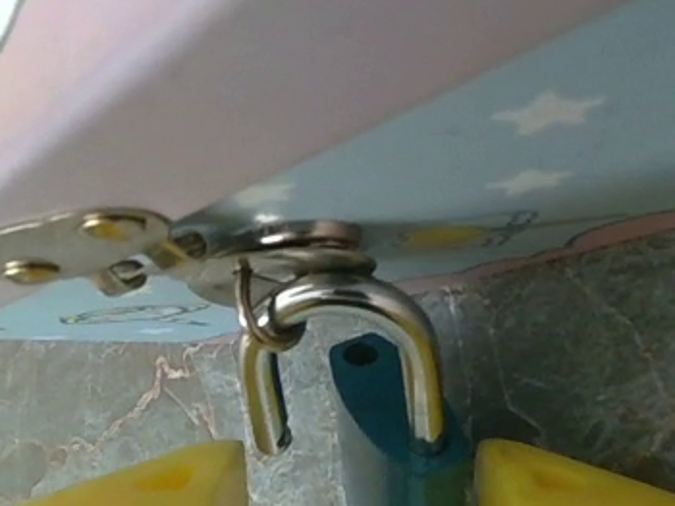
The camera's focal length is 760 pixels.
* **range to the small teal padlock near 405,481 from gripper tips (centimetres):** 0.7
